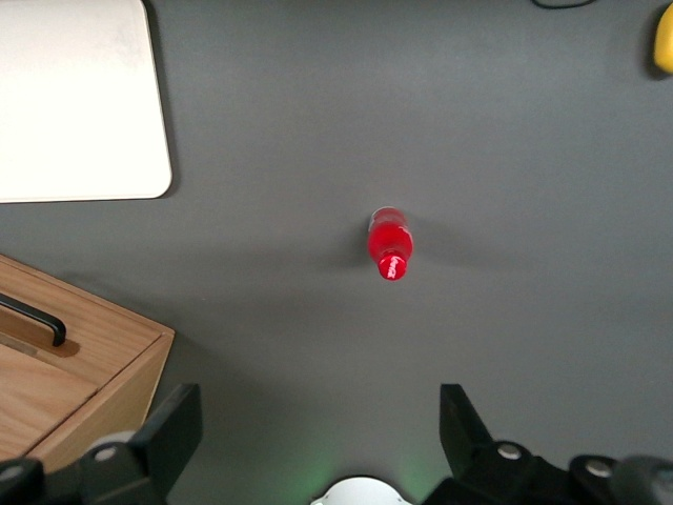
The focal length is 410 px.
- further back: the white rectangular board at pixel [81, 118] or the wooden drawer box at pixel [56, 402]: the white rectangular board
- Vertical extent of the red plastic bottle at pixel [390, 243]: 19.3 cm
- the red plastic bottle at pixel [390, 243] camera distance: 42.5 cm
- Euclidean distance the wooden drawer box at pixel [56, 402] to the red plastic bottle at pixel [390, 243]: 40.4 cm
